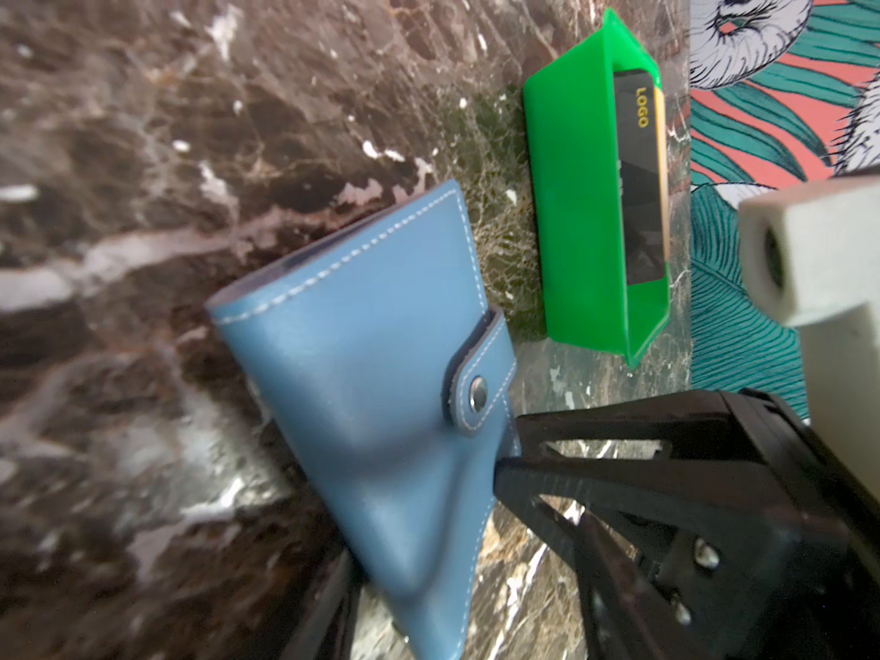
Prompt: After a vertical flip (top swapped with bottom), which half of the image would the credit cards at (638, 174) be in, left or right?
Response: right

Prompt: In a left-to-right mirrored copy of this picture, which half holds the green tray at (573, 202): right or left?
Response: left

